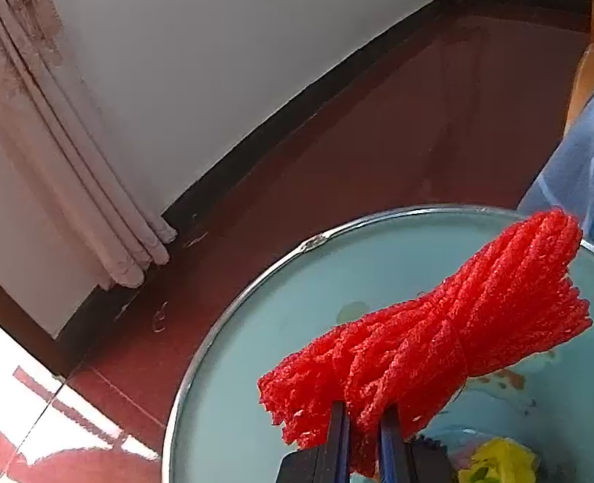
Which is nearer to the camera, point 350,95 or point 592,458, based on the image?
point 592,458

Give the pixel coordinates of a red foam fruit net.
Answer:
[428,343]

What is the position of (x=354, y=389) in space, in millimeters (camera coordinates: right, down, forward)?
(14, 36, 107)

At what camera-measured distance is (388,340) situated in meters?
0.111

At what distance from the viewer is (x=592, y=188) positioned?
8.47 inches

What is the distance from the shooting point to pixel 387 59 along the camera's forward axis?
6.119ft

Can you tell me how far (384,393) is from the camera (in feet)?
0.339

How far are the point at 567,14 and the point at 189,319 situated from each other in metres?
2.457

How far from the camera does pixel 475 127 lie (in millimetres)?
1351

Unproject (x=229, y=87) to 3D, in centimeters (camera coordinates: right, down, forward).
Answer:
(-20.9, -45.6, 127.4)

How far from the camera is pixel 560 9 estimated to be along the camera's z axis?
1.974m

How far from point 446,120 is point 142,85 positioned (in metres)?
0.958

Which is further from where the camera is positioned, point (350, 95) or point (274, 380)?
point (350, 95)

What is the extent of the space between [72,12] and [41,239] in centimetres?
50.8

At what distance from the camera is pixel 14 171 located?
2.632 ft

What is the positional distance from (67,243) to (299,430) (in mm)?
993

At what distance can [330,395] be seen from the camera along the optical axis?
4.36 inches

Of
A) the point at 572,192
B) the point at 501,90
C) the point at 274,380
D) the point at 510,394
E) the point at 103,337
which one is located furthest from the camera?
the point at 501,90
